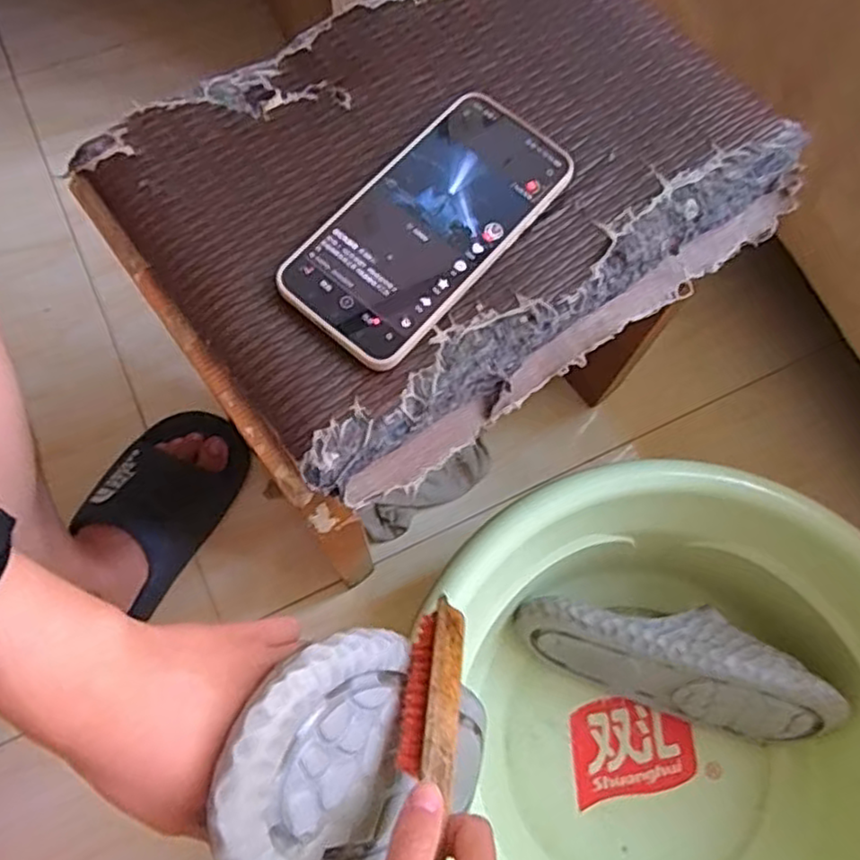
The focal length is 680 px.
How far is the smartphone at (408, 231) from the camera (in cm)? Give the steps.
Edge pixels: (523, 120), (322, 331)
Real span parallel to the image plane ≈ 15.6 cm
Span in pixels = √((523 − 322)² + (331 − 120)²) = 291 px
Distance from the camera = focal length × real span ÷ span in pixels = 680 × 15.6 ÷ 291 = 36.5 cm
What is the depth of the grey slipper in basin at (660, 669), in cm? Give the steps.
Edge pixels: (521, 603), (847, 715)
Real span parallel to the image plane ≈ 32.4 cm
Span in pixels = √((847 − 521)² + (715 − 603)²) = 345 px
Distance from the camera = focal length × real span ÷ span in pixels = 680 × 32.4 ÷ 345 = 63.9 cm
